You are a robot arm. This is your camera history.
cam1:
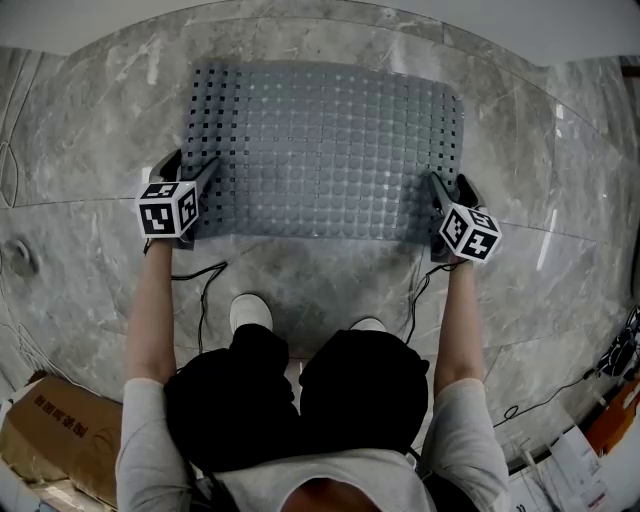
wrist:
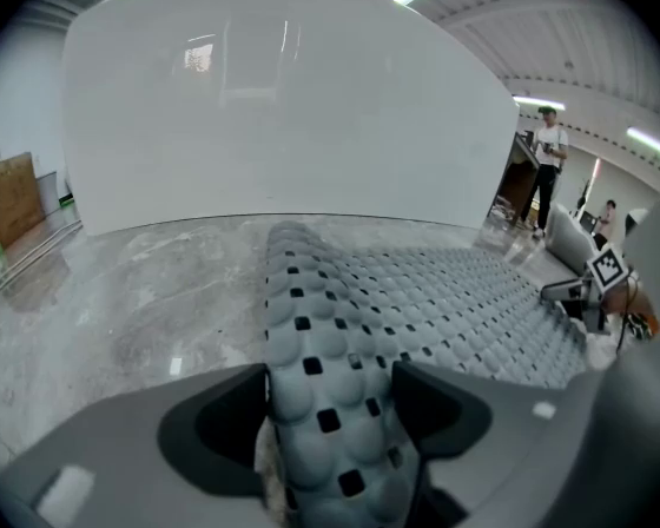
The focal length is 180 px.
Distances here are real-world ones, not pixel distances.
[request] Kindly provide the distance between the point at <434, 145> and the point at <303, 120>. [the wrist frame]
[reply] I get 34 cm.
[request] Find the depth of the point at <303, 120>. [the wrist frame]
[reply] Roughly 29 cm from the viewpoint.
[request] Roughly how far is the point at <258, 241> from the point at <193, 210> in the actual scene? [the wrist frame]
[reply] It's about 20 cm.
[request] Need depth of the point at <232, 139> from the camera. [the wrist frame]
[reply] About 27 cm from the camera.
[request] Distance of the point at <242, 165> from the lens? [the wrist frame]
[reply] Roughly 30 cm.
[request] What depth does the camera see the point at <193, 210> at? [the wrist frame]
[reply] I'd estimate 32 cm.
